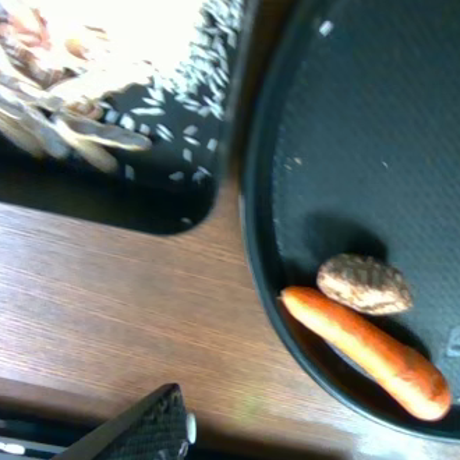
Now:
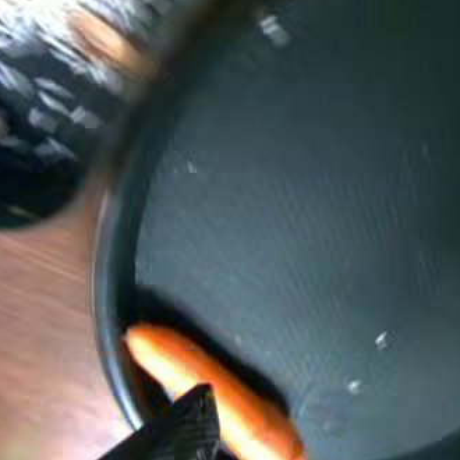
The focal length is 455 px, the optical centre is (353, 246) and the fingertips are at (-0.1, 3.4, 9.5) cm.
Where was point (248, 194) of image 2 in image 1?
[348, 171]
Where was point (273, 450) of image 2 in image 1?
[416, 387]
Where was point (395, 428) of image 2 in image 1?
out of view
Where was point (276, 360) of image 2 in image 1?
[414, 307]
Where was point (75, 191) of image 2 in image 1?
[216, 198]
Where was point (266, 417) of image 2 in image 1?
[405, 359]
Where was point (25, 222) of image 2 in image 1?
[191, 226]
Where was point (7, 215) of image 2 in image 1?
[180, 223]
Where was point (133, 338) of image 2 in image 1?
[285, 297]
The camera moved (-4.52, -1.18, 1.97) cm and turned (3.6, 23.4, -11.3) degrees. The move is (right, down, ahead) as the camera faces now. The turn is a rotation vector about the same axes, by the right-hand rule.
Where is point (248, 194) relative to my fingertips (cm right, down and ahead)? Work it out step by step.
Match in image 1: (348, 171)
Lens distortion: small
With the camera's turn undone = (348, 171) rotated by (-3.6, -23.4, 11.3) degrees = (166, 176)
Disparity in x = 166 − 248 = -82 px
Pixels from centre = 166 − 353 = -187 px
Depth = (focal length × move right − pixels from centre × move ahead) ÷ disparity = (455 × (-4.52) − (-187) × 1.97) ÷ (-82) = (-2056.6 − (-368.39)) ÷ (-82) = -1688.21 ÷ (-82) = 20.6 cm
Right of the camera = (x − centre x) × depth ÷ focal length = (248 − 353) × 20.6 ÷ 455 = -4.8 cm
Down from the camera = (y − centre y) × depth ÷ focal length = (194 − 246) × 20.6 ÷ 455 = -2.4 cm
From the fingertips = (right, down, depth) − fingertips = (-4.8, -2.4, 20.6) − (-0.1, 3.4, 9.5) = (-4.7, -5.8, 11.1) cm
Would closing now pinch that exact spot? no
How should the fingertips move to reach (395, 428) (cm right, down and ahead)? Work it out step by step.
Match in image 1: out of view, so can't triangulate
Depth by eye ≈ 32.4 cm
Right of the camera = (x − centre x) × depth ÷ focal length = (395 − 353) × 32.4 ÷ 455 = 3.0 cm
Down from the camera = (y − centre y) × depth ÷ focal length = (428 − 246) × 32.4 ÷ 455 = 13.0 cm
From the fingertips = (right, down, depth) − fingertips = (3.0, 13.0, 32.4) − (-0.1, 3.4, 9.5) = (3.1, 9.6, 22.9) cm
Would closing now pinch that exact spot? no
